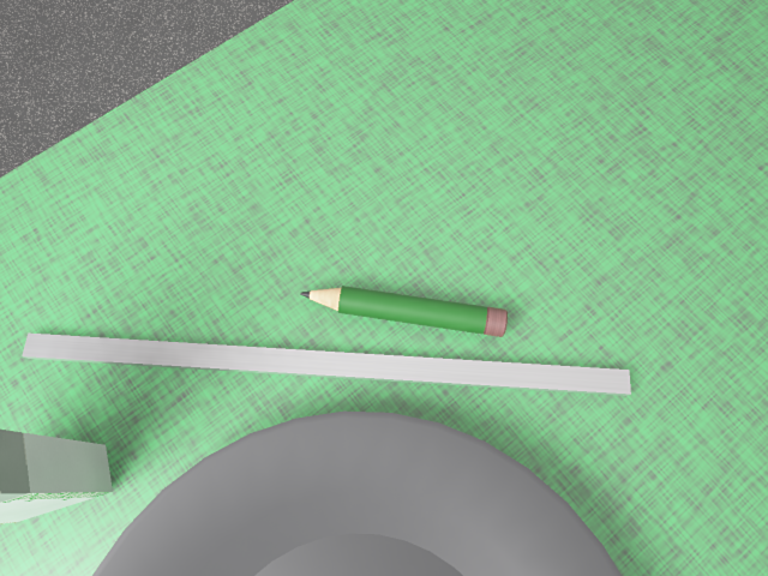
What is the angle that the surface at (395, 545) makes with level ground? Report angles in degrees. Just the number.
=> 0
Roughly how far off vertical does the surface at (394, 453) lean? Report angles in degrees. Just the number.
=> 66
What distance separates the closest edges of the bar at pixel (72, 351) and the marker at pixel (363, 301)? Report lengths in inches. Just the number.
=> 0.5
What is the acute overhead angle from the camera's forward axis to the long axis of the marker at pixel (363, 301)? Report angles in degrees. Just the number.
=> 81
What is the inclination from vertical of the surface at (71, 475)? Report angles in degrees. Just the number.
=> 0
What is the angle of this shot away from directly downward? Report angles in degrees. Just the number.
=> 19
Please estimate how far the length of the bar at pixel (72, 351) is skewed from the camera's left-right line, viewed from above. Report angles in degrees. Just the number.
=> 4
